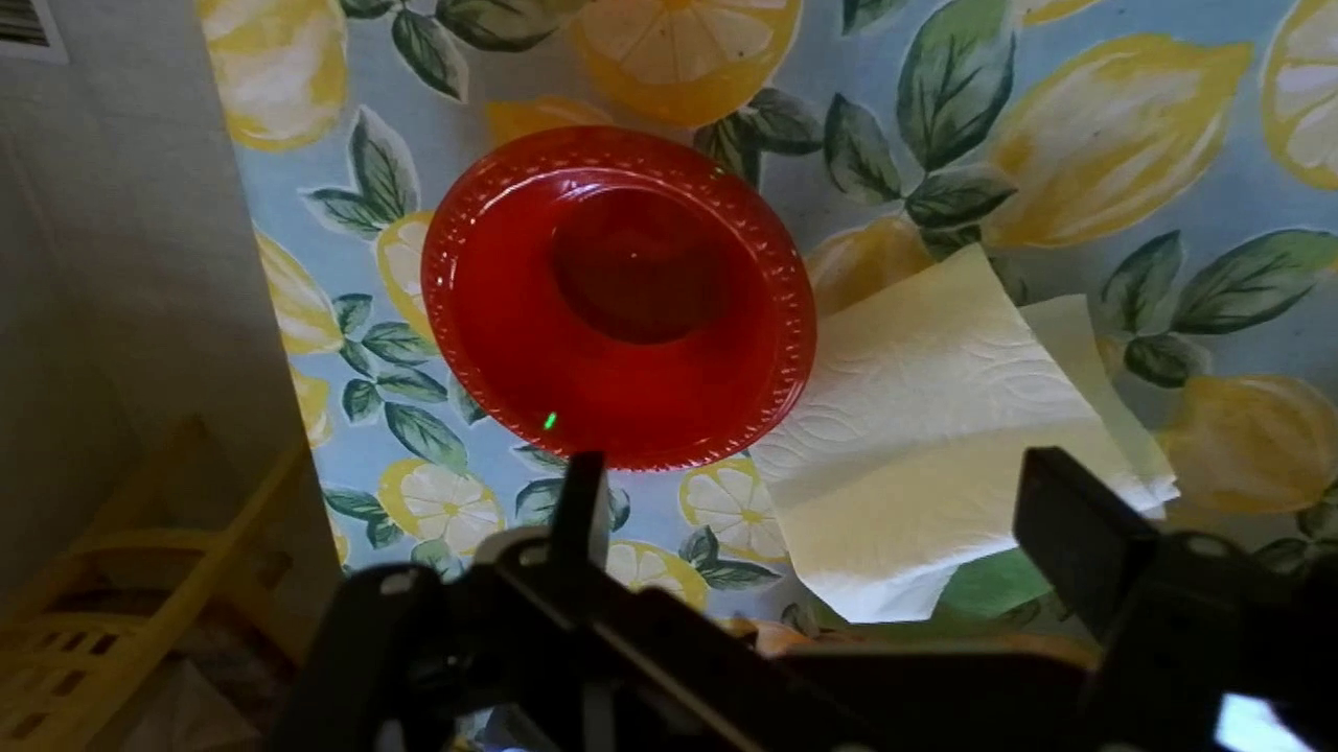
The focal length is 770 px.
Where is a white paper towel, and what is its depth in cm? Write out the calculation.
Pixel: (931, 428)
Opposite edges: (775, 516), (1084, 367)
Size in pixels = sqrt((1084 - 775)^2 + (516 - 367)^2) = 343 px
True size: about 13.5 cm
Depth = focal length * true size / size in pixels = 770 * 13.5 / 343 = 30.3 cm
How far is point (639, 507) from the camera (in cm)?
40.7
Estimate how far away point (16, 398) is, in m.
1.384
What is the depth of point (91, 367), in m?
1.520
